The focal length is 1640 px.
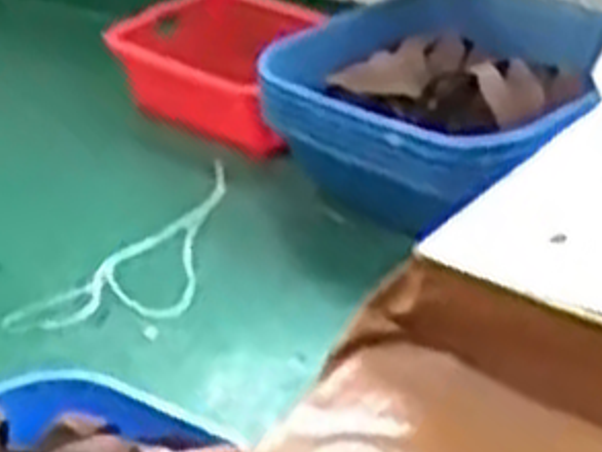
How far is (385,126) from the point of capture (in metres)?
2.447

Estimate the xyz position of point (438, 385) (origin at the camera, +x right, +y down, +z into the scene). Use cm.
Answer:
(9.6, 11.1, 114.8)

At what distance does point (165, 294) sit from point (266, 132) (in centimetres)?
38.5

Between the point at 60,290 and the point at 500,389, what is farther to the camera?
the point at 60,290

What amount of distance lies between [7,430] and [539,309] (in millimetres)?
752

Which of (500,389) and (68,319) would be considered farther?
(68,319)

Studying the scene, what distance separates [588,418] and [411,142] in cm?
136.1

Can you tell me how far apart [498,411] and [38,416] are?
69.0cm

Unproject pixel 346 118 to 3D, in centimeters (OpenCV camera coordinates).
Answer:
(6.8, -16.2, 247.5)

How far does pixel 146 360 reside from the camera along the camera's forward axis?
230.5 centimetres

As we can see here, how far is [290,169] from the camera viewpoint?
8.597 ft

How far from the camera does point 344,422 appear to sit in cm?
109.8

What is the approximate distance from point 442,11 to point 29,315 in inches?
30.55

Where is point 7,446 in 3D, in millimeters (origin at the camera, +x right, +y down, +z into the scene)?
(-299, 225, 1660)

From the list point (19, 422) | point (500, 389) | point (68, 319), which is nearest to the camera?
point (500, 389)

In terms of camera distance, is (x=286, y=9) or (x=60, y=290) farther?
(x=286, y=9)

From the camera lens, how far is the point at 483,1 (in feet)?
8.256

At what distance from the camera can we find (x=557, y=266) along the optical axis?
111.9 centimetres

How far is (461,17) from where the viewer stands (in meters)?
2.511

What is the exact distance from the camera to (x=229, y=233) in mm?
2546

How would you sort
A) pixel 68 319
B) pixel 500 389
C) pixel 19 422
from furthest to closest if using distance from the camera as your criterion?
pixel 68 319 → pixel 19 422 → pixel 500 389

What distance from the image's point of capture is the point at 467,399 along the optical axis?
113.5 cm

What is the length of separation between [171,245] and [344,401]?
55.60 inches
